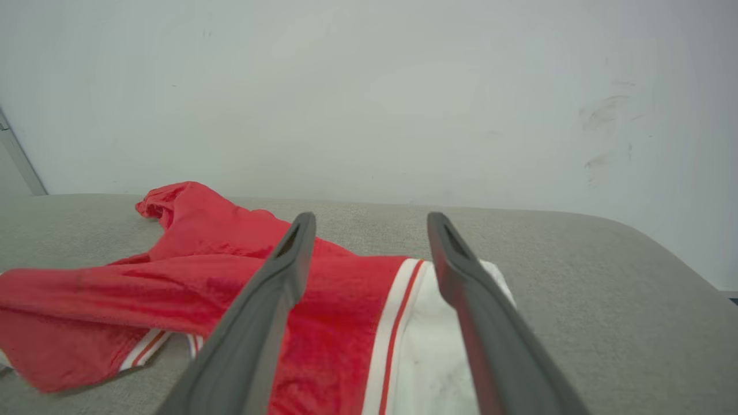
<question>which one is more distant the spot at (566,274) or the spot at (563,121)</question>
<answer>the spot at (563,121)</answer>
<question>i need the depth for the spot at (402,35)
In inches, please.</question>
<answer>19.1 inches</answer>
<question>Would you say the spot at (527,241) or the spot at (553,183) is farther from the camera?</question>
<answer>the spot at (553,183)</answer>
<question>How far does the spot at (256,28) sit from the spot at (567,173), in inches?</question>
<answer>26.1 inches</answer>
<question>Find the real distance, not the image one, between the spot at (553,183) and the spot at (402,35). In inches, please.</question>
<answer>16.3 inches</answer>
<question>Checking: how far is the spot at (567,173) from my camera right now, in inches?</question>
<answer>21.8 inches</answer>
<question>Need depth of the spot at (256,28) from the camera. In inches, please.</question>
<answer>20.1 inches</answer>
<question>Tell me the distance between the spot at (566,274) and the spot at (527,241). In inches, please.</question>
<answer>2.4 inches</answer>
